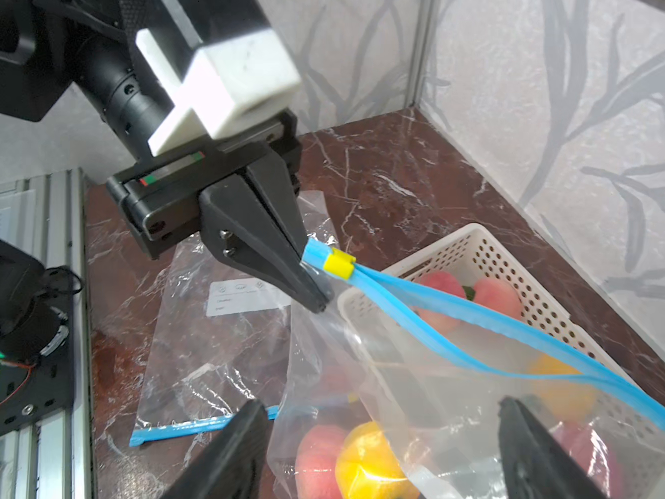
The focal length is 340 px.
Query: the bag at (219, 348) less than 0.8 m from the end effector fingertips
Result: Yes.
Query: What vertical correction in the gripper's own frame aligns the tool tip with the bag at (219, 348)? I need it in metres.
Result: The up/down offset of the bag at (219, 348) from the tool axis, in the tool frame, is 0.258 m down.
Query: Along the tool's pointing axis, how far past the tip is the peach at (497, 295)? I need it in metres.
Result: About 0.315 m, forward only.
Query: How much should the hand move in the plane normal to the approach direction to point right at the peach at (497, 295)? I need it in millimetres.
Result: Move the gripper 159 mm right and 210 mm down.
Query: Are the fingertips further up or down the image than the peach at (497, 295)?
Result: In the image, the fingertips appear further down.
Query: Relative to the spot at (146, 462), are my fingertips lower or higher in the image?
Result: The fingertips are higher in the image.
